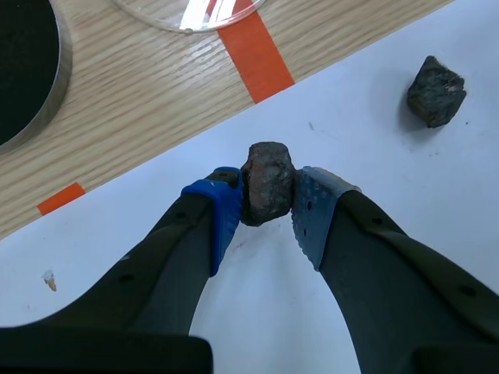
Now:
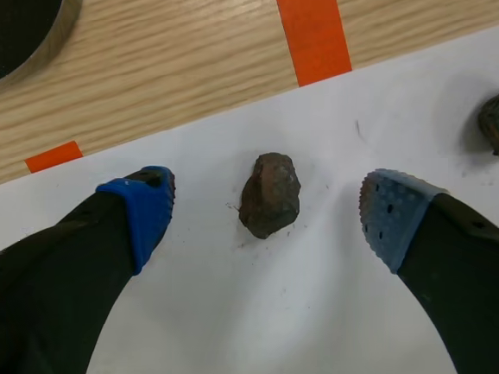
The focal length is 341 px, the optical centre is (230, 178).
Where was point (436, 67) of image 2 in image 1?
[362, 69]
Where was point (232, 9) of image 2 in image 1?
[189, 55]
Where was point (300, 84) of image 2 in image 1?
[255, 101]
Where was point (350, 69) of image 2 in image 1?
[293, 83]
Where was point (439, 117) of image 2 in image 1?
[376, 107]
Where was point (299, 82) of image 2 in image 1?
[254, 100]
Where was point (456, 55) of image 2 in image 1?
[375, 57]
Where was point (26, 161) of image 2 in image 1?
[38, 206]
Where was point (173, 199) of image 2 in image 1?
hidden
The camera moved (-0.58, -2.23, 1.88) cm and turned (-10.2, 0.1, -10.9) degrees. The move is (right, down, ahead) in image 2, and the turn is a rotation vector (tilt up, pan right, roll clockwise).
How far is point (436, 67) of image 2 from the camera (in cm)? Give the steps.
Match in image 1: (362, 69)
Lens distortion: small
Without the rotation = (362, 69) rotated by (10.2, -0.1, 10.9) degrees = (396, 28)
Shift in x = 396 − 436 = -40 px
Pixels from centre = 396 − 230 = 166 px
Depth = (focal length × move right − pixels from centre × move ahead) ÷ shift = (341 × (-0.58) − 166 × 1.88) ÷ (-40) = (-197.78 − 312.08) ÷ (-40) = -509.86 ÷ (-40) = 12.7 cm
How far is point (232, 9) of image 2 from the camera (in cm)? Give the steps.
Match in image 1: (189, 55)
Lens distortion: small
Without the rotation = (189, 55) rotated by (10.2, -0.1, 10.9) degrees = (217, -25)
Shift in y = -25 − 9 = -34 px
Pixels from centre = -25 − 178 = -203 px
Depth = (focal length × move down − pixels from centre × move ahead) ÷ shift = (341 × (-2.23) − (-203) × 1.88) ÷ (-34) = (-760.43 − (-381.64)) ÷ (-34) = -378.79 ÷ (-34) = 11.1 cm
